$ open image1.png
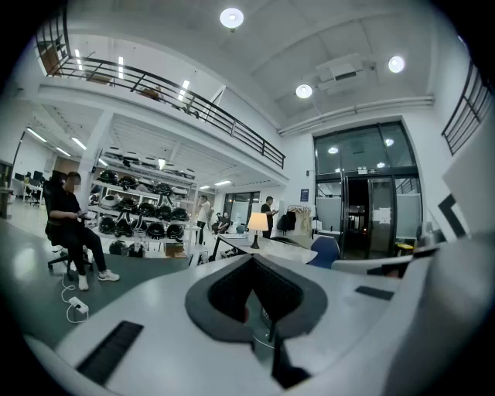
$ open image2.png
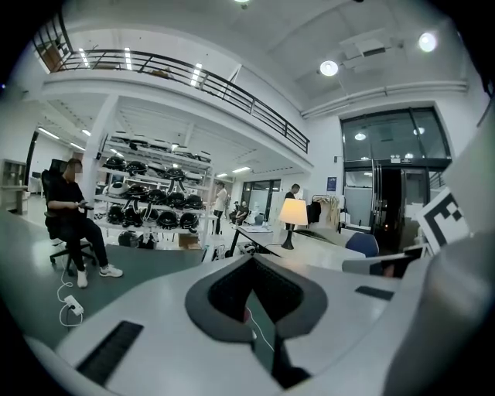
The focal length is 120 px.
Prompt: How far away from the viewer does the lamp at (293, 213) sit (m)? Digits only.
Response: 0.75

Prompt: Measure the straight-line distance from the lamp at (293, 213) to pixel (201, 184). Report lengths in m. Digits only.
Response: 1.75

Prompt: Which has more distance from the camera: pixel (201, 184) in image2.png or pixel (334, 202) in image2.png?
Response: pixel (334, 202) in image2.png

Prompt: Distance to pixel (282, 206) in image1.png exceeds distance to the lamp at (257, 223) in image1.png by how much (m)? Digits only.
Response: 3.22

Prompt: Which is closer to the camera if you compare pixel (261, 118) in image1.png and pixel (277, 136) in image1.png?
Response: pixel (261, 118) in image1.png

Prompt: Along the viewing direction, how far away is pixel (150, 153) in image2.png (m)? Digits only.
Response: 1.66

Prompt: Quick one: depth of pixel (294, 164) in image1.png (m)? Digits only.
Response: 4.43

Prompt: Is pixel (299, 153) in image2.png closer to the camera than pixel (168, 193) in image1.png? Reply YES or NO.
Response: NO

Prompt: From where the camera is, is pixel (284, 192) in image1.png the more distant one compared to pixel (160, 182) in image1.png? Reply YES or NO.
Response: YES

